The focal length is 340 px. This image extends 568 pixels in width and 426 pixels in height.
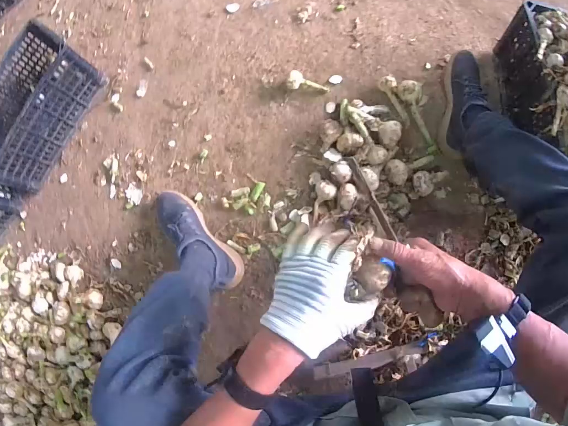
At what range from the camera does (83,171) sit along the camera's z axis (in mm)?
859

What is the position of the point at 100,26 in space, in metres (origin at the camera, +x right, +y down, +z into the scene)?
(-0.646, -0.638, 0.928)

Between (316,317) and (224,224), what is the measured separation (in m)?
0.491

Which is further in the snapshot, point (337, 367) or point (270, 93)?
point (270, 93)

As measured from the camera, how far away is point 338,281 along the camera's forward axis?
340 mm

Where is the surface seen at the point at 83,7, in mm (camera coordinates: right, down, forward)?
(-775, -769, 954)

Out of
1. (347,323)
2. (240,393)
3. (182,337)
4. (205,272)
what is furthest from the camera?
(205,272)

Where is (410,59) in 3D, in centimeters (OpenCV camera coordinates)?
(33.1, -38.7, 76.4)

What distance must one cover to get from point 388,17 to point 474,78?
0.303 m

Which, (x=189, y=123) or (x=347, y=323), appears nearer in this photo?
(x=347, y=323)

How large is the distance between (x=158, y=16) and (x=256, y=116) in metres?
0.517

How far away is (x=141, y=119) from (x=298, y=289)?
2.417ft

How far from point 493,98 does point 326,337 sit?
0.793 m

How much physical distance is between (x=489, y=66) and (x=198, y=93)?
806 mm

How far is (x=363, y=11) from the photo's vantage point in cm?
80.5

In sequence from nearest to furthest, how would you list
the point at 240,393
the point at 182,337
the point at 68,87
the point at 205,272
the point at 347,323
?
the point at 240,393 → the point at 347,323 → the point at 182,337 → the point at 205,272 → the point at 68,87

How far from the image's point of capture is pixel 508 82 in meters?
0.677

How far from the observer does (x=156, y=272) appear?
793 mm

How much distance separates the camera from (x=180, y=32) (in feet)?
2.873

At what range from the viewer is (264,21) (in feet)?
2.750

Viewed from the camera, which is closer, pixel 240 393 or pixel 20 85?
pixel 240 393

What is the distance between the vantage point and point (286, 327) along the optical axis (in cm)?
32.8

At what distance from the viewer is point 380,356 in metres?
0.678
